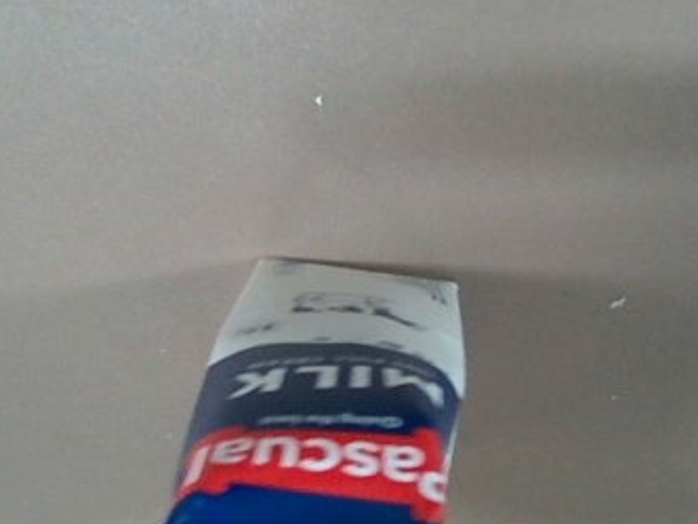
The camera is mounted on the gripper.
From the camera's viewpoint, is the milk at (329, 474) closer in than point (247, 203)?
yes
what is the distance from camera to point (507, 97) minus the distance to point (326, 499)
5.8 in
Please report the distance between the lens and point (566, 200).
11.6 in
How far back from the lens is point (24, 95)?
11.8 in
How much distance separates the camera from point (638, 367)?
12.2 in
Depth reading at point (179, 421)?
13.0 in
